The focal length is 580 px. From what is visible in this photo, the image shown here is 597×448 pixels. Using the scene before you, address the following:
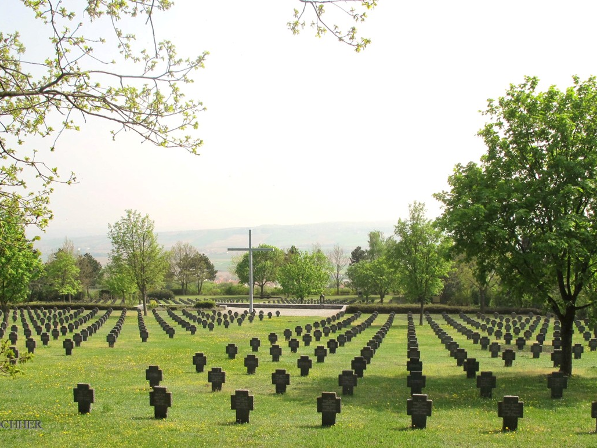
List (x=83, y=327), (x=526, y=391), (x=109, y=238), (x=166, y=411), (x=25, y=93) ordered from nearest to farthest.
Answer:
1. (x=25, y=93)
2. (x=166, y=411)
3. (x=526, y=391)
4. (x=83, y=327)
5. (x=109, y=238)

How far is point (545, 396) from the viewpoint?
586 inches

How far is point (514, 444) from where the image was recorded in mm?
9665

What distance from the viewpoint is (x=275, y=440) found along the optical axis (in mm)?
9827

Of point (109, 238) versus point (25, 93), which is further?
point (109, 238)

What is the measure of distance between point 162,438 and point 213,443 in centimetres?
94

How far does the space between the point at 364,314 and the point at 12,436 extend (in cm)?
4617

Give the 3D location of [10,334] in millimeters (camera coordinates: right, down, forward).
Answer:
(-13297, 5109, 26935)

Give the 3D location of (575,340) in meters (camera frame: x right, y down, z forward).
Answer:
(15.02, 6.32, 31.72)

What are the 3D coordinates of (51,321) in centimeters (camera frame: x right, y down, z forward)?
(-1708, 678, 4039)

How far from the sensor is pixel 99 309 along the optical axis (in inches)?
2162

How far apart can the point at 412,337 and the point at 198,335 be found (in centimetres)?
1280

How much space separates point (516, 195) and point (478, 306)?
48.8 m

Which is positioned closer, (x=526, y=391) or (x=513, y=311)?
(x=526, y=391)

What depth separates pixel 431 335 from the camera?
34.6 m

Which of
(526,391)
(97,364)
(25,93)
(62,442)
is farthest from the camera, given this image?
(97,364)

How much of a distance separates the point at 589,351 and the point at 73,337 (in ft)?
77.4

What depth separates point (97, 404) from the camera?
510 inches

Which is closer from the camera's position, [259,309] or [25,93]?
[25,93]

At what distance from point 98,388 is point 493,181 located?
42.0 ft

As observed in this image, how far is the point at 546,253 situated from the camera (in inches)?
632

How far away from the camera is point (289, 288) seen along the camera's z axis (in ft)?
220

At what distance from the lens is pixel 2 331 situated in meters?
30.6
